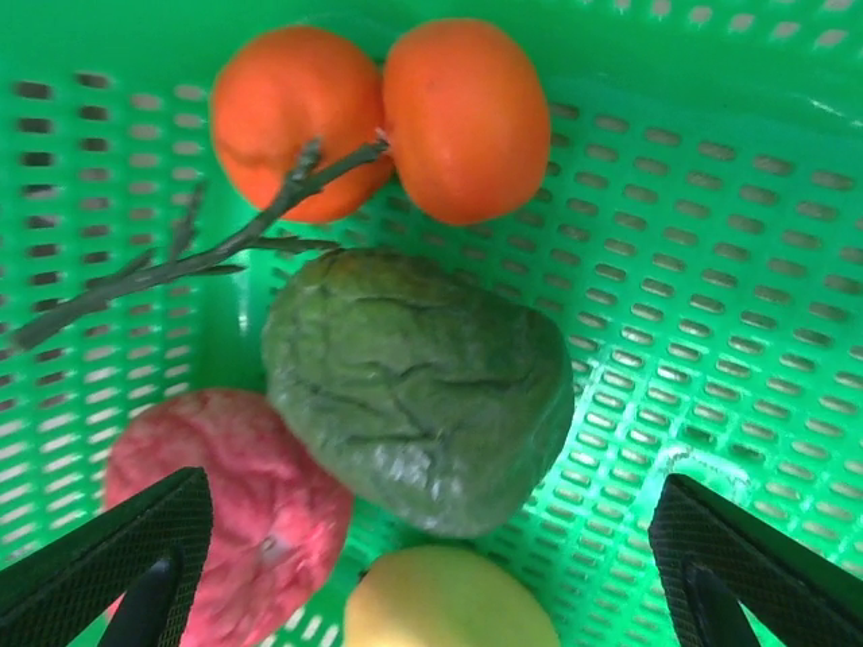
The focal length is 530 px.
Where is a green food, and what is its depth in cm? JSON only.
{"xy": [424, 387], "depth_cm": 10.1}
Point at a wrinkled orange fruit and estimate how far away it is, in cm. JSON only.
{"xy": [298, 84], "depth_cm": 11.1}
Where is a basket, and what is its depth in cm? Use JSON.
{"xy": [688, 241], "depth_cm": 12.3}
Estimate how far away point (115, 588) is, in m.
0.070
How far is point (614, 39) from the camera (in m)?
0.106
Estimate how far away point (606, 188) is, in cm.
12.6
